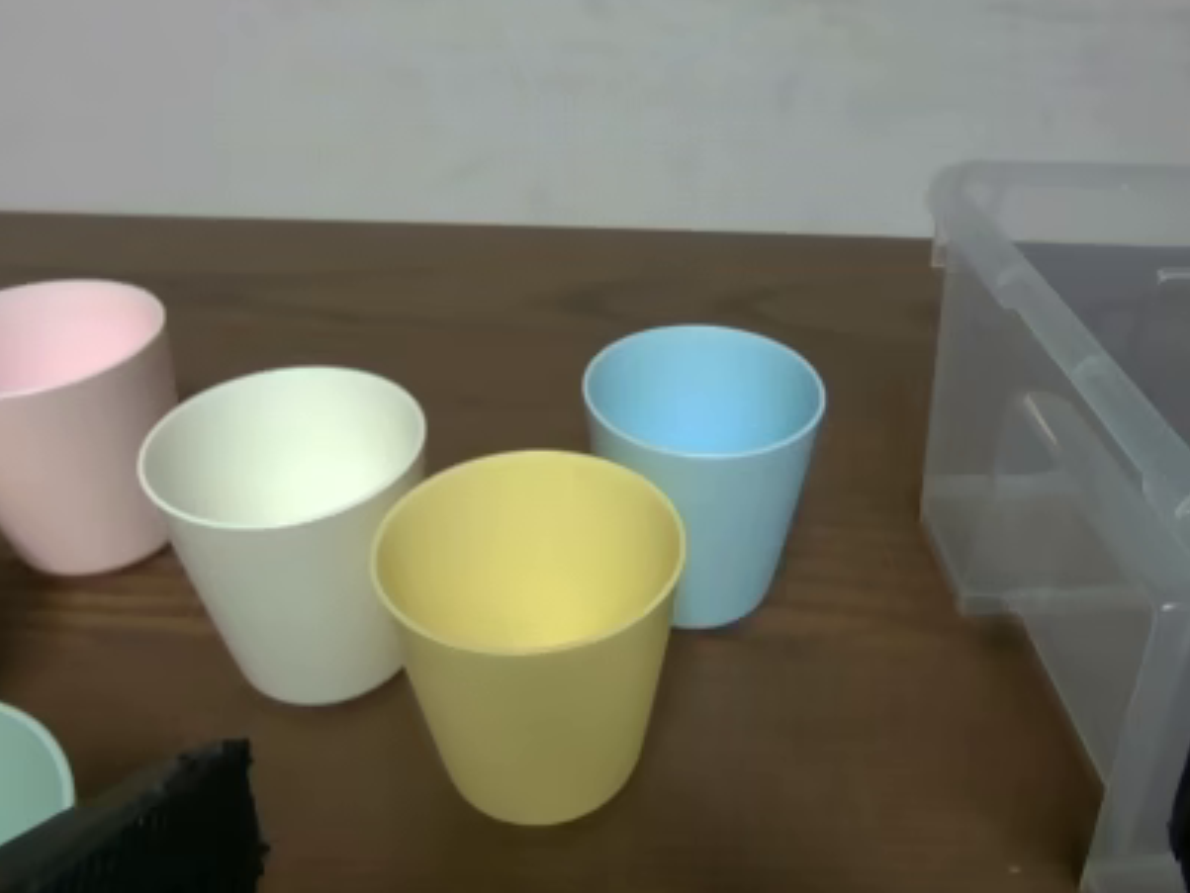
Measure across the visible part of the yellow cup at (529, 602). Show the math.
Actual span ~ 10.3 cm
Edges: (529, 452), (529, 826)
Span in pixels = 826 - 452 = 374 px
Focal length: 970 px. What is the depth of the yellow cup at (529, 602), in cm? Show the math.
Distance = focal length * actual span / span in pixels = 970 * 10.3 / 374 = 26.7 cm
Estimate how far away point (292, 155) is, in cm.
57.1
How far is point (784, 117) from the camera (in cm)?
56.7
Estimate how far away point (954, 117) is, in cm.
57.0
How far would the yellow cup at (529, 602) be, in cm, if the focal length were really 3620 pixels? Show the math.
Distance = focal length * actual span / span in pixels = 3620 * 10.3 / 374 = 99.7 cm
